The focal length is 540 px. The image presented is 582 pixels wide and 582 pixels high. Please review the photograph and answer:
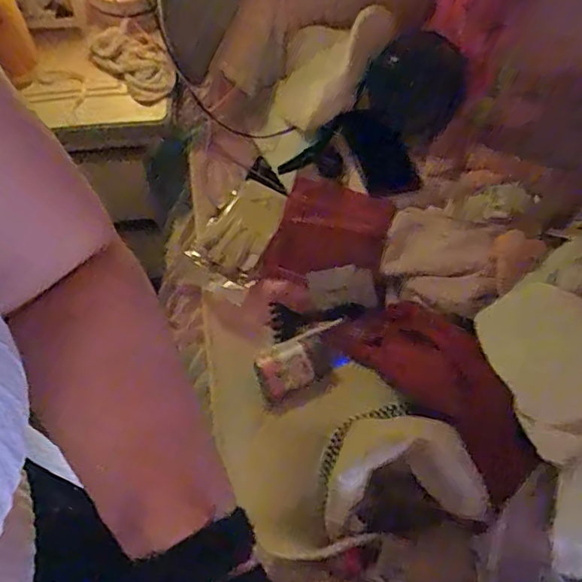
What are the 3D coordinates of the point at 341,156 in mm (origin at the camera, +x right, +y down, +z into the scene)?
(73, -192, 768)

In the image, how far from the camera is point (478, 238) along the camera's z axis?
0.635 metres

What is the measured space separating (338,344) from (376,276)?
0.108 meters

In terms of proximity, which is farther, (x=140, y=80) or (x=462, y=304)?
(x=140, y=80)

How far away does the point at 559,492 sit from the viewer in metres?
0.468

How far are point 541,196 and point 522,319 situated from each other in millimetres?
187

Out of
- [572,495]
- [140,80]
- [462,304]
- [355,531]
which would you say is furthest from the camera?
[140,80]

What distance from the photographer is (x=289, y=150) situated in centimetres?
78.7

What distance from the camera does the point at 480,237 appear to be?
63.5 cm

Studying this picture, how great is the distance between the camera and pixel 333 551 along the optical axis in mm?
545

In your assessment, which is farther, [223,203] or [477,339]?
[223,203]

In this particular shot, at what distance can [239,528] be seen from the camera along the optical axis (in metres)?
0.286

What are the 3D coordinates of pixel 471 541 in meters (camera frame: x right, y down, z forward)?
(0.177, 0.246, 0.527)

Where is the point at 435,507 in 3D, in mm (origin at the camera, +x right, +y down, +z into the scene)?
(147, 221, 545)

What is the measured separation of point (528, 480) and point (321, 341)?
0.910ft

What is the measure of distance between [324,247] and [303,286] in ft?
0.225

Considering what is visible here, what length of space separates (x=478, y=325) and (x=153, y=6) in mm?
694

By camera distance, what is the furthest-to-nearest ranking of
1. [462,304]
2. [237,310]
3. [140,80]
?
1. [140,80]
2. [237,310]
3. [462,304]

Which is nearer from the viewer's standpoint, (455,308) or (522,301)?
(522,301)

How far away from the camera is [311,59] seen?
32.13 inches

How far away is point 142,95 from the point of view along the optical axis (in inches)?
32.15

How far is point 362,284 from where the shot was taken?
70.9cm

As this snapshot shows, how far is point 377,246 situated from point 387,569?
0.387m
